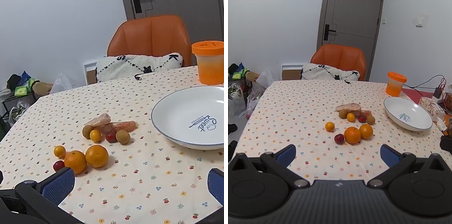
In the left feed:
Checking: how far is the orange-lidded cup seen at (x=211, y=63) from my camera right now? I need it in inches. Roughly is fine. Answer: 20 inches
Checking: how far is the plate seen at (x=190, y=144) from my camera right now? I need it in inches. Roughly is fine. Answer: 12 inches
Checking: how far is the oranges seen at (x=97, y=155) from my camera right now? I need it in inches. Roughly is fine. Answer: 13 inches
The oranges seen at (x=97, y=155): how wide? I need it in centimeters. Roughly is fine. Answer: 4 centimeters
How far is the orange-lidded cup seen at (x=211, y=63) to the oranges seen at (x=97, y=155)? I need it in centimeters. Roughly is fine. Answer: 37 centimeters
